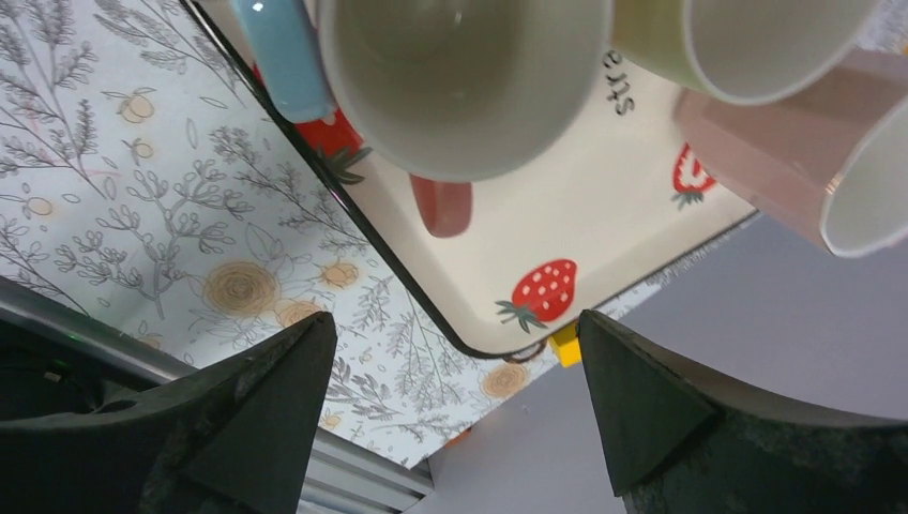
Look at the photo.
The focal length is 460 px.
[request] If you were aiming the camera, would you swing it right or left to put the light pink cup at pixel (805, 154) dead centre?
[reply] right
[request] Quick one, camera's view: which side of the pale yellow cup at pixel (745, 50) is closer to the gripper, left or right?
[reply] left
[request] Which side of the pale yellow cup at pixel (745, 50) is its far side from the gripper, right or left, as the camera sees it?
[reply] right
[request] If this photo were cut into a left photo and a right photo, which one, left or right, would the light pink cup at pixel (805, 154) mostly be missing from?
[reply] left
